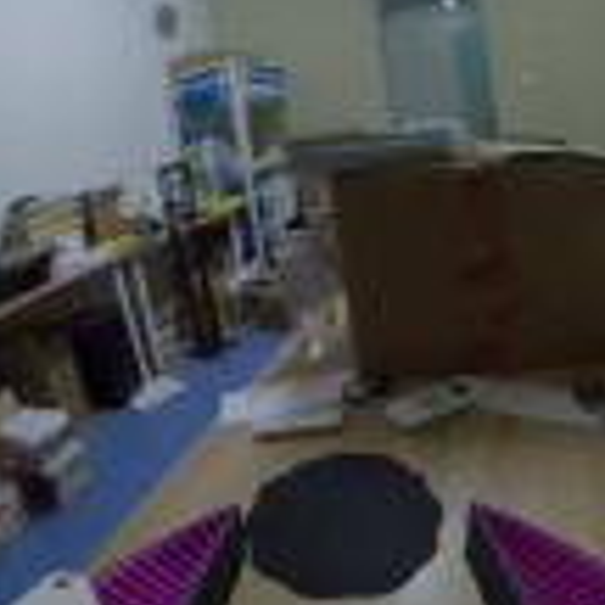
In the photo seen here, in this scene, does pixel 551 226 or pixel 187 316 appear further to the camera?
pixel 187 316

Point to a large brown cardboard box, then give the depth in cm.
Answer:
[478,260], 64.3 cm

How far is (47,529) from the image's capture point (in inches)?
58.72

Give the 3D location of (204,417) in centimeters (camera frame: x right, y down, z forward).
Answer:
(-45.0, 51.4, 215.4)

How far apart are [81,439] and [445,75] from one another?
3549 millimetres

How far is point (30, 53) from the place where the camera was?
2.278 m

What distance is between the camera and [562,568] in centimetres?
9.3

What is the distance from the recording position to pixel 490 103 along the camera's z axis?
11.202 ft

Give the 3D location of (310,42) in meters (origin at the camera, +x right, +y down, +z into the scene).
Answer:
(0.033, -2.247, 3.803)

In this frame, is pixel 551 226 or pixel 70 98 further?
pixel 70 98

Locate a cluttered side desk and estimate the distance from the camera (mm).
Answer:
[8, 299], 1882 mm

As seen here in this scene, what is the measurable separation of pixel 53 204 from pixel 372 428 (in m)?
2.300

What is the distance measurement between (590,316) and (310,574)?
52.9 centimetres

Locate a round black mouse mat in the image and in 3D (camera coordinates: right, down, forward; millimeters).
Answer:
[344,529], at (39, 225, 450)

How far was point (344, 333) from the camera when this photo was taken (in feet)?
3.112

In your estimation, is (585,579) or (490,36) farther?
(490,36)

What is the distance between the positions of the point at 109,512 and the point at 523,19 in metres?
4.105

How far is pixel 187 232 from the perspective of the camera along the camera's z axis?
290.6 cm

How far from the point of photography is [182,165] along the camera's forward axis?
2.696m

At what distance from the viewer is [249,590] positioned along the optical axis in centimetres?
38.8
